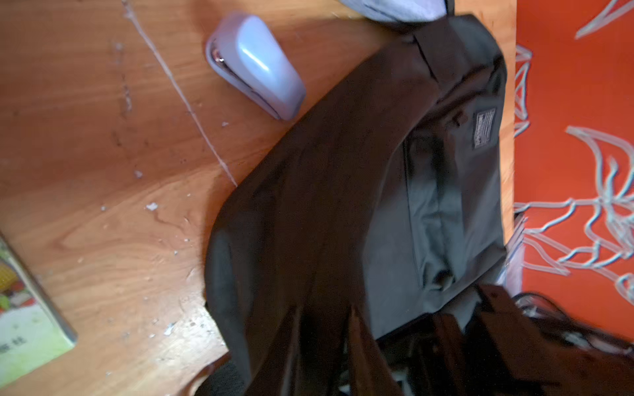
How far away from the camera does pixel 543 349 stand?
0.282ft

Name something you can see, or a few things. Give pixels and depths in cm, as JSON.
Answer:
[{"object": "lilac case", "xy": [255, 65], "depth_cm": 11.8}]

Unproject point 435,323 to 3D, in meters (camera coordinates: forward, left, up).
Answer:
(0.126, -0.065, -0.070)

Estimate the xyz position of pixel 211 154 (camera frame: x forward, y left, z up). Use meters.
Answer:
(0.144, 0.070, 0.022)

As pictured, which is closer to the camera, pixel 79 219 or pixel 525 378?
pixel 525 378

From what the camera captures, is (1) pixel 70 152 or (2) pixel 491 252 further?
(2) pixel 491 252

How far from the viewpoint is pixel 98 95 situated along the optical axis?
111 mm

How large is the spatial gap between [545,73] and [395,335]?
61.1 cm

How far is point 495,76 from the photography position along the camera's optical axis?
0.941 ft

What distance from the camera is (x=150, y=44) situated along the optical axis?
120mm

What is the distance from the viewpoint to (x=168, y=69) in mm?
126

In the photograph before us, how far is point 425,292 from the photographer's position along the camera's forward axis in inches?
11.10

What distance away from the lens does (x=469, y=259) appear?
30.4 cm

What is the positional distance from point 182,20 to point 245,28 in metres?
0.048

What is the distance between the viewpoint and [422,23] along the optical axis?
8.17 inches

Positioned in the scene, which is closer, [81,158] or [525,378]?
[525,378]

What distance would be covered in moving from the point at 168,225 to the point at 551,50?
26.93 inches

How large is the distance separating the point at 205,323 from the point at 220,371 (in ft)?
0.116
